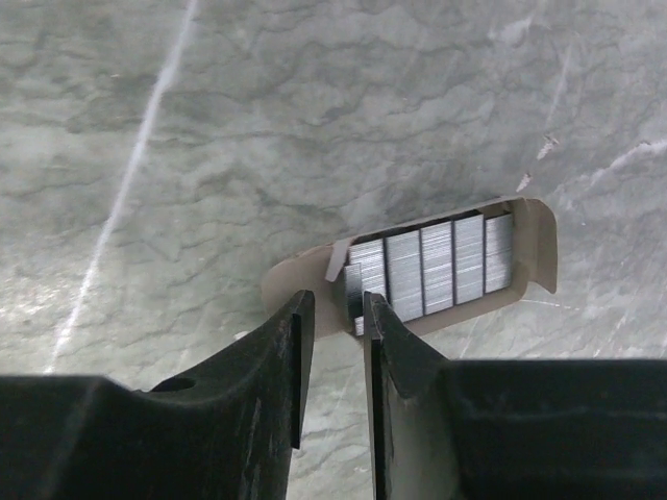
> Estimate, in the real 3D scene, the distance from point 203,310 to point 307,426.
2.6 in
> Estimate, in the real 3D scene, the distance from point 569,192 to point 198,391.
6.5 in
> Estimate, in the real 3D scene, the distance from point 624,255 to point 611,156.
2.1 in
> Which sits further from the lens, point 611,156 or point 198,391?
point 611,156
> Work out whether point 569,192 or point 203,310 is the more distant one.
point 569,192
> Does point 512,295 fall at a range of less than 10 in from the camera? (yes/no)
yes
